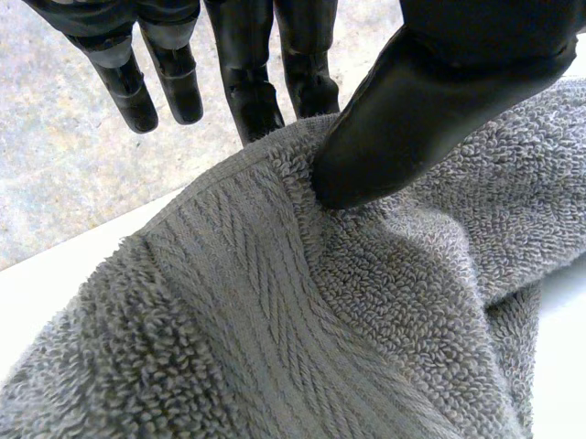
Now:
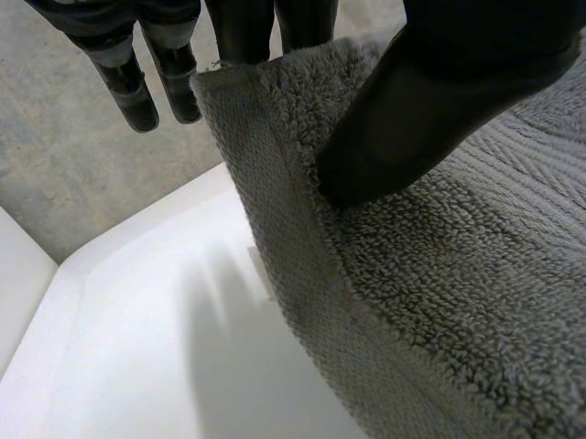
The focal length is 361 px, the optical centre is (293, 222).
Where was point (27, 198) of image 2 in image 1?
out of view
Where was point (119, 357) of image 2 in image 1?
out of view
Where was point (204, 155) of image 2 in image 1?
[110, 206]
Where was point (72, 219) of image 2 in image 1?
out of view
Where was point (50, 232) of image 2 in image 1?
out of view
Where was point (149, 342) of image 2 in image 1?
out of view
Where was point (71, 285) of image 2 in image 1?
out of view
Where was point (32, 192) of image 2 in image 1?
out of view
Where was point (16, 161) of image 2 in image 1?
out of view
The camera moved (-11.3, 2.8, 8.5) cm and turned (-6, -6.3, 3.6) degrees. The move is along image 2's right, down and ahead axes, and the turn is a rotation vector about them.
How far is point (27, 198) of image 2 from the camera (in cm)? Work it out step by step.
Match in image 1: out of view, so can't triangulate
Depth by eye ≈ 49.2 cm
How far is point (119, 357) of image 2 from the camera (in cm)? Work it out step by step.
Match in image 1: out of view, so can't triangulate
Depth by eye ≈ 24.6 cm
